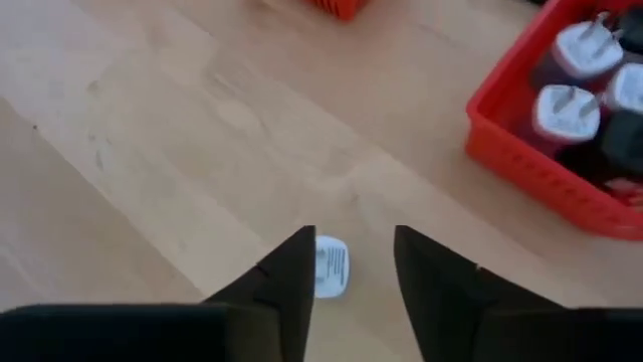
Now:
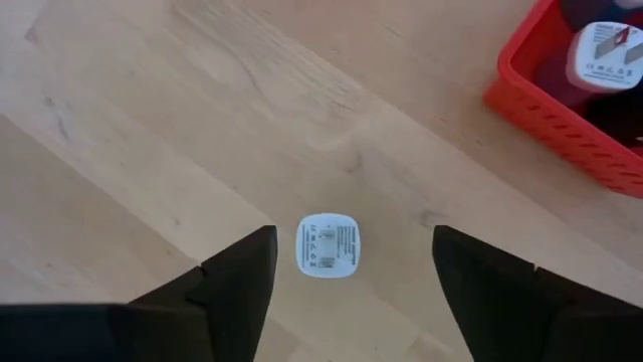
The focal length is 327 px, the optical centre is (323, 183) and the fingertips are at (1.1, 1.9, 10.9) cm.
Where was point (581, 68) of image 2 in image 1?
[543, 121]
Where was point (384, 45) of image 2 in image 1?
[379, 106]
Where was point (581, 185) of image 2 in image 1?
[564, 231]
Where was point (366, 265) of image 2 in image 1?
[353, 290]
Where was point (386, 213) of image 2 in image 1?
[377, 247]
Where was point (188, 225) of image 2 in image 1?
[192, 250]
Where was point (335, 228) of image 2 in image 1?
[326, 248]
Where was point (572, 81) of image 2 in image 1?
[538, 132]
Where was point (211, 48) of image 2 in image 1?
[235, 103]
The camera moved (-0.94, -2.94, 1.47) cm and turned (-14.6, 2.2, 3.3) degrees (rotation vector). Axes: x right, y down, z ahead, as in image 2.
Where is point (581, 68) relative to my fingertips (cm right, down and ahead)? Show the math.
Same point in image 1: (543, 121)
Lens distortion: small
With the camera's turn undone = (543, 121) rotated by (14.6, -2.2, -3.3) degrees = (537, 18)
Parallax in y = 18 − 68 = -50 px
Pixels from centre = 18 − 183 = -165 px
Depth = (focal length × move down − pixels from centre × move ahead) ÷ parallax = (327 × (-2.94) − (-165) × 1.47) ÷ (-50) = (-961.38 − (-242.55)) ÷ (-50) = -718.83 ÷ (-50) = 14.4 cm
Right of the camera = (x − centre x) × depth ÷ focal length = (581 − 323) × 14.4 ÷ 327 = 11.4 cm
Down from the camera = (y − centre y) × depth ÷ focal length = (68 − 183) × 14.4 ÷ 327 = -5.1 cm
From the fingertips = (right, down, depth) − fingertips = (11.4, -5.1, 14.4) − (1.1, 1.9, 10.9) = (10.3, -7.0, 3.5) cm
Between the fingers? no
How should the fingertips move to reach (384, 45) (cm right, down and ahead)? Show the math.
Same point in image 1: (379, 106)
Lens distortion: small
With the camera's turn undone = (379, 106) rotated by (14.6, -2.2, -3.3) degrees = (364, 8)
Parallax in y = 8 − 45 = -37 px
Pixels from centre = 8 − 183 = -175 px
Depth = (focal length × move down − pixels from centre × move ahead) ÷ parallax = (327 × (-2.94) − (-175) × 1.47) ÷ (-37) = (-961.38 − (-257.25)) ÷ (-37) = -704.13 ÷ (-37) = 19.0 cm
Right of the camera = (x − centre x) × depth ÷ focal length = (384 − 323) × 19.0 ÷ 327 = 3.5 cm
Down from the camera = (y − centre y) × depth ÷ focal length = (45 − 183) × 19.0 ÷ 327 = -8.0 cm
From the fingertips = (right, down, depth) − fingertips = (3.5, -8.0, 19.0) − (1.1, 1.9, 10.9) = (2.4, -9.9, 8.1) cm
Between the fingers? no
